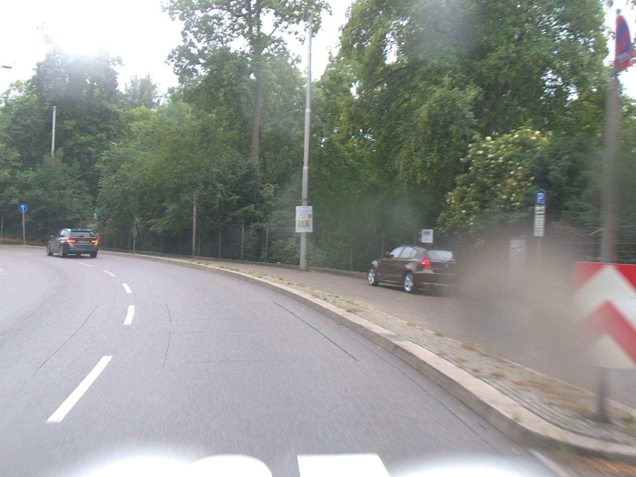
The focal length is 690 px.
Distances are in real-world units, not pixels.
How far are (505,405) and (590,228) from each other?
1593 centimetres

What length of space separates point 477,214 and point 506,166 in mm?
1827

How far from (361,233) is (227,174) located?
11.1 meters

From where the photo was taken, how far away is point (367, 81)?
3010 centimetres

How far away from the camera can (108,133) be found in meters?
63.3

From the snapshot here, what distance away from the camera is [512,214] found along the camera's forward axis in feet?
71.9

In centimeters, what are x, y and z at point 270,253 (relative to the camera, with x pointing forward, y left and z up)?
(4034, 279, -82)

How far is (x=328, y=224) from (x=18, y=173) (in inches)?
1445

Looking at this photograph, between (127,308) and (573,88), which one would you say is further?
(573,88)

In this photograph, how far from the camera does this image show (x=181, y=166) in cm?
4478

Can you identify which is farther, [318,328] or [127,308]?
[127,308]

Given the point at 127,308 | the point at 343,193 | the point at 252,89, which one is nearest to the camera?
the point at 127,308

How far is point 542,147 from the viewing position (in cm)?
2305

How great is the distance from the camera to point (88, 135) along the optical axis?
63.7 meters

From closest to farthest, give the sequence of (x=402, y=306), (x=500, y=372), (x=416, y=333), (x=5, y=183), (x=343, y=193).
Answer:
(x=500, y=372), (x=416, y=333), (x=402, y=306), (x=343, y=193), (x=5, y=183)

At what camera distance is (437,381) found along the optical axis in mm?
7230

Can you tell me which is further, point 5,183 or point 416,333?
point 5,183

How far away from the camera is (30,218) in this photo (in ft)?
191

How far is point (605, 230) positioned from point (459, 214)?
20.7 feet

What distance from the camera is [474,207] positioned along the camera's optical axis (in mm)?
23872

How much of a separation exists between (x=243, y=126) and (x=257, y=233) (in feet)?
42.5

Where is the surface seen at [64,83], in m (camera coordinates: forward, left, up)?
(63.57, 23.66, 13.72)

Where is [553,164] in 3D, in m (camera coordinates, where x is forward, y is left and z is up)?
(21.72, -7.37, 2.21)
